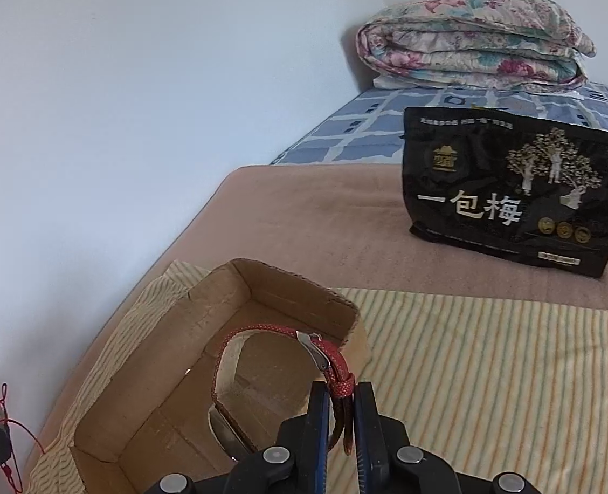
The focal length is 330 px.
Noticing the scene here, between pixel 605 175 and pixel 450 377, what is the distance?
23.9cm

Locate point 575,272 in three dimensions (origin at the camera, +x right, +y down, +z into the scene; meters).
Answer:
(0.277, 0.013, 0.257)

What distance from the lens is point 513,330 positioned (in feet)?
0.779

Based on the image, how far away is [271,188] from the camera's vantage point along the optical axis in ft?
1.869

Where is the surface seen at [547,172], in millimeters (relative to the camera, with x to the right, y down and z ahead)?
(223, -81, 246)

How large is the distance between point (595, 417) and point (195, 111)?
701 millimetres

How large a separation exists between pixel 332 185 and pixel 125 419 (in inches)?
16.94

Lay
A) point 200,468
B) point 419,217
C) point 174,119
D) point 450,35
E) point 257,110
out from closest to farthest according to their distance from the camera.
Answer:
point 200,468 → point 419,217 → point 174,119 → point 257,110 → point 450,35

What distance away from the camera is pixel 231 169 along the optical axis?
66.0 cm

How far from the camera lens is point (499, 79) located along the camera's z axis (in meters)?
0.791

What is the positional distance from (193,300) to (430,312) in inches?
9.03

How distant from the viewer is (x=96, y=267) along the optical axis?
443mm

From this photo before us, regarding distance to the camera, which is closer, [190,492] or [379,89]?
[190,492]

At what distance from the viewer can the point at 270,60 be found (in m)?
0.699

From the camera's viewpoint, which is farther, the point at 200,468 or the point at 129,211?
the point at 129,211

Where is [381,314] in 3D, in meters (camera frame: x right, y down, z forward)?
(0.072, 0.063, 0.300)

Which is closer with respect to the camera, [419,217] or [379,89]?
[419,217]

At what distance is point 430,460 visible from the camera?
0.215 feet

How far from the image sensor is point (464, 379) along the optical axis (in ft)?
0.729

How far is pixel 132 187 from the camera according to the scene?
1.589ft

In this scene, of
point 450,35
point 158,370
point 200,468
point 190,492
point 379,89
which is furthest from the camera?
point 379,89

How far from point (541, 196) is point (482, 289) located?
113 millimetres

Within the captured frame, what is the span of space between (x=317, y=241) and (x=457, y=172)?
191 mm
